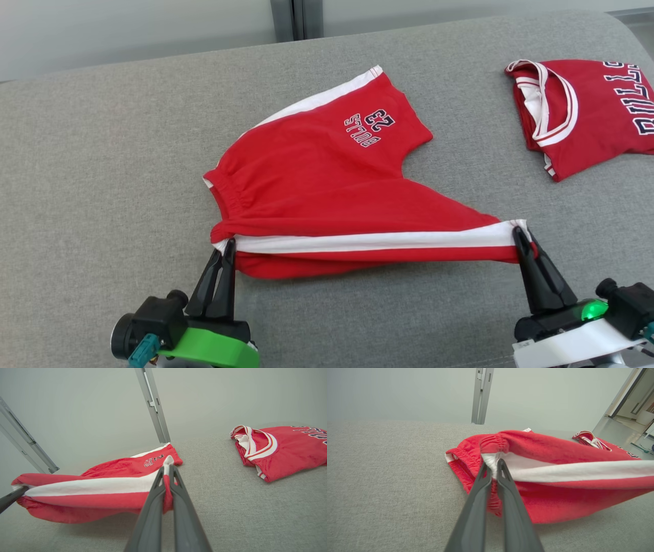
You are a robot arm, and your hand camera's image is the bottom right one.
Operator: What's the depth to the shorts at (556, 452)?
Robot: about 11.0 centimetres
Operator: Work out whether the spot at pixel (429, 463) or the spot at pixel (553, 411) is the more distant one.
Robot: the spot at pixel (553, 411)
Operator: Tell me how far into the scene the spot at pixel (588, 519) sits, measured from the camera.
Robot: about 20.3 centimetres
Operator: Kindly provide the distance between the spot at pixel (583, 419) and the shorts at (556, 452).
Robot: about 106.5 centimetres
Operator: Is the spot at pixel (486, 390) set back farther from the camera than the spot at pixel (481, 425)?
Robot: yes
